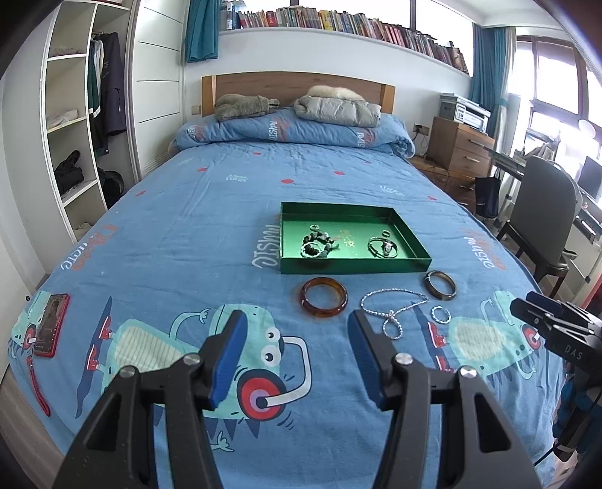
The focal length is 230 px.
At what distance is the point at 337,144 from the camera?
1.30 metres

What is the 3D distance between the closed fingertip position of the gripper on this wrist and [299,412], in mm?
183

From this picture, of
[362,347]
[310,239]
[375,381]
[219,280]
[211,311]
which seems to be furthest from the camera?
[310,239]

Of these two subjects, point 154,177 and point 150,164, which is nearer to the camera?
point 154,177

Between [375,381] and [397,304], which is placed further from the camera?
[397,304]

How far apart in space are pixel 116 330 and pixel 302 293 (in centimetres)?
32.5

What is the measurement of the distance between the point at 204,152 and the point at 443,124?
1886 mm

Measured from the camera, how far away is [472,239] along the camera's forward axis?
1.812 ft

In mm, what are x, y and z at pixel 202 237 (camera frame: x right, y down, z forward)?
(-210, -35, 479)

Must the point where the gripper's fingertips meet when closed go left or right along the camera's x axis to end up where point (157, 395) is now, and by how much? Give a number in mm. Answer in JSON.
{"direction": "left", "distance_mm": 51}

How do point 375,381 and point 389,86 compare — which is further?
point 389,86

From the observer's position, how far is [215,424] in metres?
0.20

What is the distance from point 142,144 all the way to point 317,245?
4.681ft

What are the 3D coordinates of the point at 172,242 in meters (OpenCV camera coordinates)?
(-0.281, -0.024, 0.461)

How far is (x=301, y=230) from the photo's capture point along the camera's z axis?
51.3 cm

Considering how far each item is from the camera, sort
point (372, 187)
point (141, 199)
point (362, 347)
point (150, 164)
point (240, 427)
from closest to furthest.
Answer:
1. point (362, 347)
2. point (240, 427)
3. point (141, 199)
4. point (372, 187)
5. point (150, 164)

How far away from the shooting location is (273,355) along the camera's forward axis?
0.29m

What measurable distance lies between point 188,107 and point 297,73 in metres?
0.96

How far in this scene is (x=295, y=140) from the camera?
1274 mm

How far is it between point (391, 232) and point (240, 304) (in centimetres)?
39.1

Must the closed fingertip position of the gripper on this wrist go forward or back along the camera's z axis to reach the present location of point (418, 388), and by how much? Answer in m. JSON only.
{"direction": "back", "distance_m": 0.072}

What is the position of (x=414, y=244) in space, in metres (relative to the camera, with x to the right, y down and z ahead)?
(0.260, -0.020, 0.467)

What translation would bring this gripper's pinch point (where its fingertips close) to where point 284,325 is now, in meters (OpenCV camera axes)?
(-0.019, 0.070, 0.193)

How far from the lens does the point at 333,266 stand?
1.301ft

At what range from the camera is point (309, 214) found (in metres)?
0.56

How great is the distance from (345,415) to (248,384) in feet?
0.42

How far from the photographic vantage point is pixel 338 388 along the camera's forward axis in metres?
0.25
